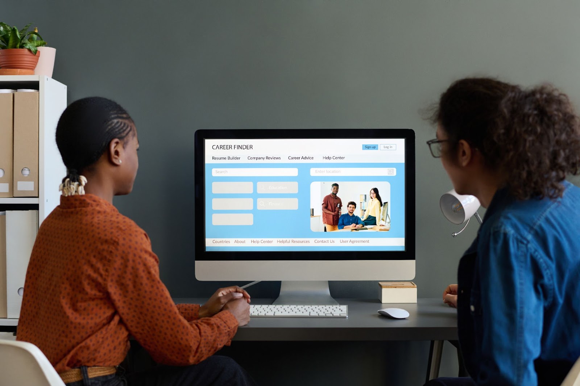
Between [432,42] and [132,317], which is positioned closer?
[132,317]

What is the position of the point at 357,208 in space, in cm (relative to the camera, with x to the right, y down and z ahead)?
(25, 6, 179)

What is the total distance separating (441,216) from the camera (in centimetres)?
206

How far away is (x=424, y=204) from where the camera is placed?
2.06 meters

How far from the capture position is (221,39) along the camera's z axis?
206cm

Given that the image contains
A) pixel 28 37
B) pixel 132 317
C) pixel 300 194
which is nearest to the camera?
pixel 132 317

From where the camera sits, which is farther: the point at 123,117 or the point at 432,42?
the point at 432,42

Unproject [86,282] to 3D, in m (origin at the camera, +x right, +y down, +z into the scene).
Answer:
(-0.44, 0.20, 1.06)

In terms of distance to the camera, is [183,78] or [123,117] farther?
[183,78]

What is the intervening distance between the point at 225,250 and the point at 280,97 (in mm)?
705

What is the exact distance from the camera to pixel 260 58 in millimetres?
2061

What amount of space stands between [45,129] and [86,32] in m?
0.54

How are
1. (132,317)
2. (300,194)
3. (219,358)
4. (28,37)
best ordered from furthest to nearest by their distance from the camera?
(28,37) > (300,194) > (219,358) > (132,317)

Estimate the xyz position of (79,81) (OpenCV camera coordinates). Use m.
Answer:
(-0.91, -0.48, 2.09)

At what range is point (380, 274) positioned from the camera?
1.78 meters

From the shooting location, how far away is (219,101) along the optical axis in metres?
2.07

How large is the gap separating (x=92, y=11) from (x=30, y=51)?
0.35 metres

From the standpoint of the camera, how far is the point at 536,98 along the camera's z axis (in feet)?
3.07

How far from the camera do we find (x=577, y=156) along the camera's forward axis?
94 centimetres

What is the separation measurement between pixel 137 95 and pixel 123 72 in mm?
114

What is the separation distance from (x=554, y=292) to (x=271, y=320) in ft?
2.85

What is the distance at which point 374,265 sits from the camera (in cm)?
178

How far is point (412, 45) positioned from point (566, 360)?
1.47 metres
